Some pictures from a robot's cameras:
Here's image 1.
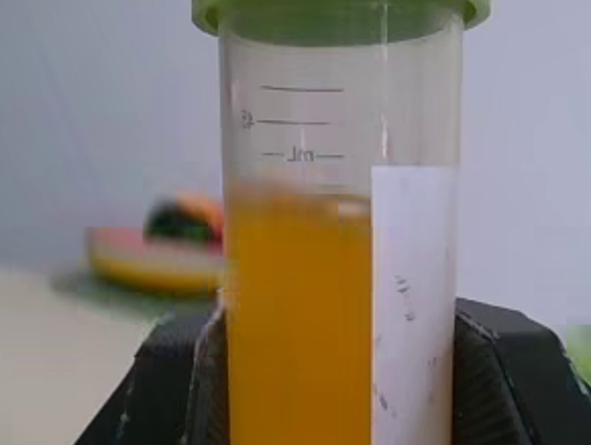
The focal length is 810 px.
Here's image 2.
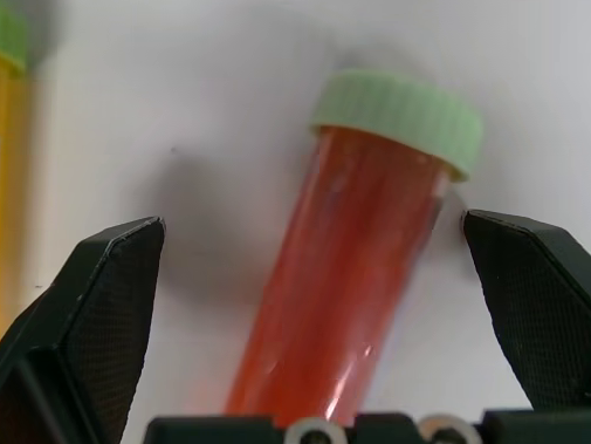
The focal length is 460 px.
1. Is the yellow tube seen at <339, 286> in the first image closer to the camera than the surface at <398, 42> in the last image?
yes
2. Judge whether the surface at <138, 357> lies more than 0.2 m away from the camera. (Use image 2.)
no
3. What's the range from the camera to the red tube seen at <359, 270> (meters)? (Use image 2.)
0.09 m
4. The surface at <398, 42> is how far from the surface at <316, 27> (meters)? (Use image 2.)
0.02 m
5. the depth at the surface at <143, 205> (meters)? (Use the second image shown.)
0.11 m
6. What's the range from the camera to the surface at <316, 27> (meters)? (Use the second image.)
0.11 m
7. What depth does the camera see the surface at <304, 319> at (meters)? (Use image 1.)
0.09 m
